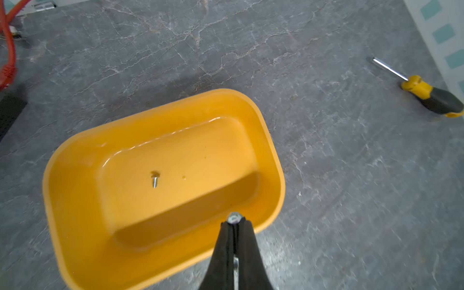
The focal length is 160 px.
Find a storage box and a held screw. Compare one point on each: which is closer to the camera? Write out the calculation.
Storage box: pixel (62, 160), depth ≈ 17.3 cm
Held screw: pixel (233, 217), depth ≈ 9.2 cm
Depths: 9.2 < 17.3
Answer: held screw
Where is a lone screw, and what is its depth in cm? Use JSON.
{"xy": [154, 180], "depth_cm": 23.2}
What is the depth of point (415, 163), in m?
0.295
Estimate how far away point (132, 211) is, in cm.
22.5
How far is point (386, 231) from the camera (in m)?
0.270
